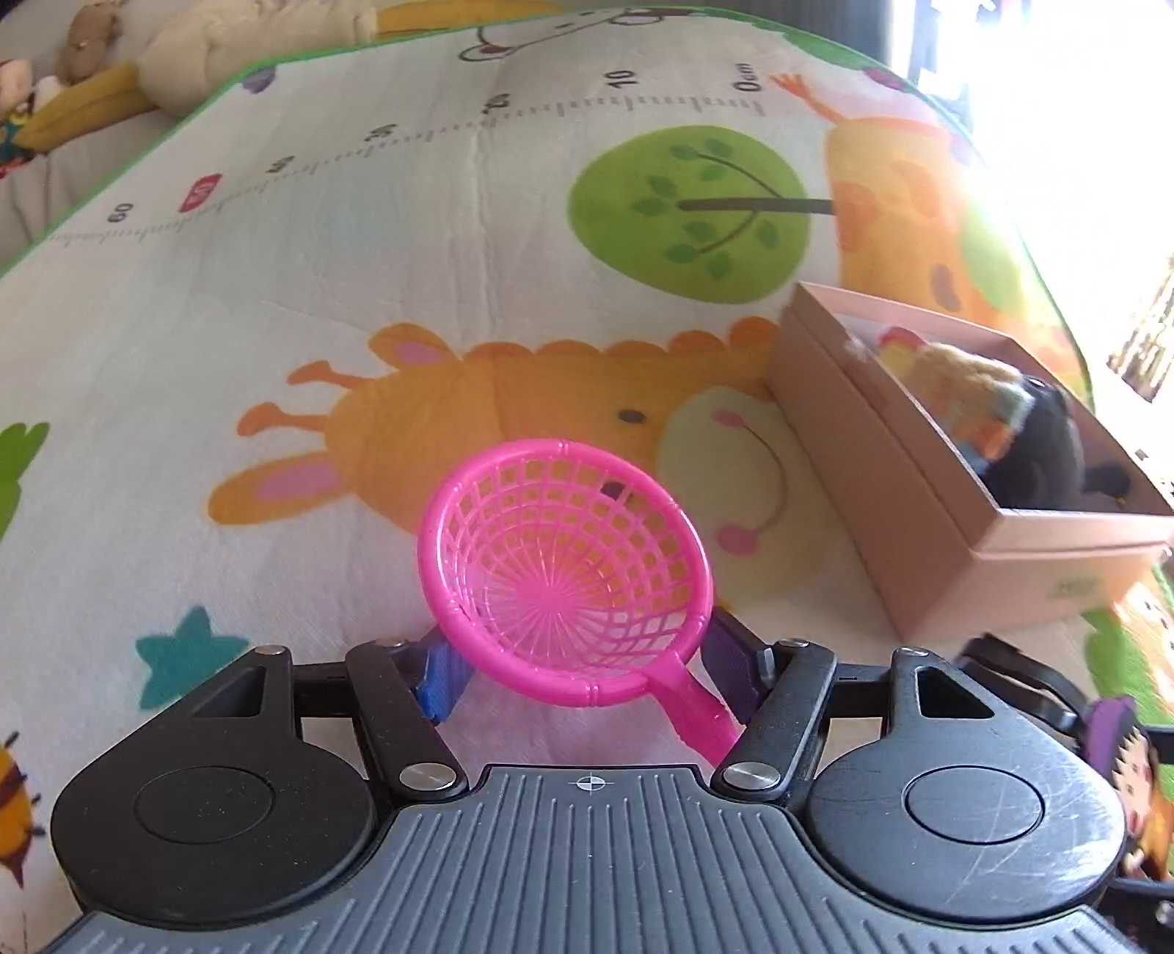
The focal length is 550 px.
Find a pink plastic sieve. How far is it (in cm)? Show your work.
Location: (564, 571)
Endpoints: (422, 521), (706, 625)
Apparent size = √((706 - 422)² + (625 - 521)²) = 302 px
Actual size ≈ 7.1 cm
Depth = focal length · actual size / apparent size = 550 · 7.1 / 302 = 12.9 cm
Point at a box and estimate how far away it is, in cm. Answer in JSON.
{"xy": [955, 564], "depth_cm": 15.7}
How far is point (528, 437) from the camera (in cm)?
25.6
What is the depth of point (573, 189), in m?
0.330
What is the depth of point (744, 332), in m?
0.343
